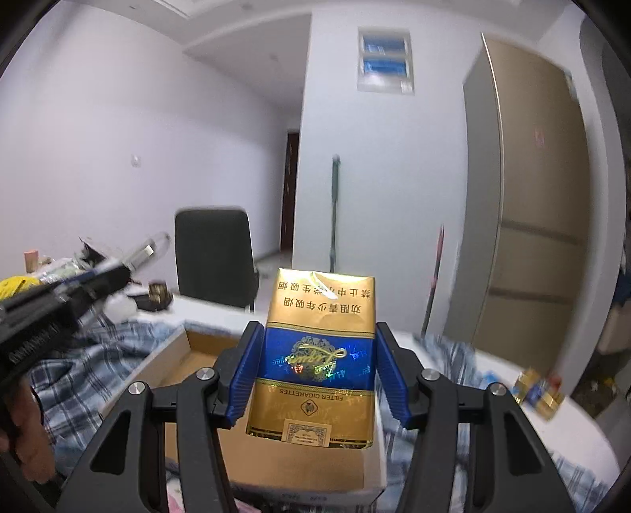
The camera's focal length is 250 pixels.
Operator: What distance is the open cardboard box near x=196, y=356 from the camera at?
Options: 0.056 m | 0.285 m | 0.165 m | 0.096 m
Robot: 0.285 m
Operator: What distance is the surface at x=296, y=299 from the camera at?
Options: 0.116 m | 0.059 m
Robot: 0.116 m
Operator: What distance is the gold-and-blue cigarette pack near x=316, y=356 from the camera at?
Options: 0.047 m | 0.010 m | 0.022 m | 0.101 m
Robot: 0.101 m
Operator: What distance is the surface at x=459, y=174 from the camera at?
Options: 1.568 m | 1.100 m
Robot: 1.100 m
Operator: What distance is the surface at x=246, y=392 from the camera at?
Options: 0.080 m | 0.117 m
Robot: 0.080 m
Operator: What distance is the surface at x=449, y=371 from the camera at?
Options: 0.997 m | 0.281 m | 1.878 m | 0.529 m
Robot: 0.281 m
